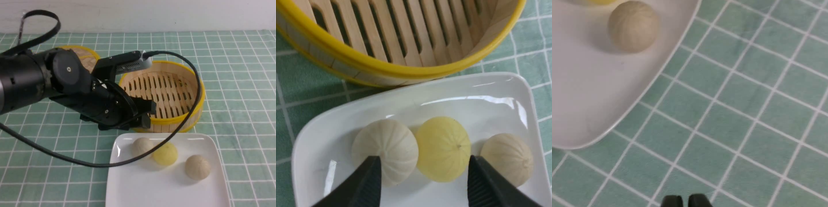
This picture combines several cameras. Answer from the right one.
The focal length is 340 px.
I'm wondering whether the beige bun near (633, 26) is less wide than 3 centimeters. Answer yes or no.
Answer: no
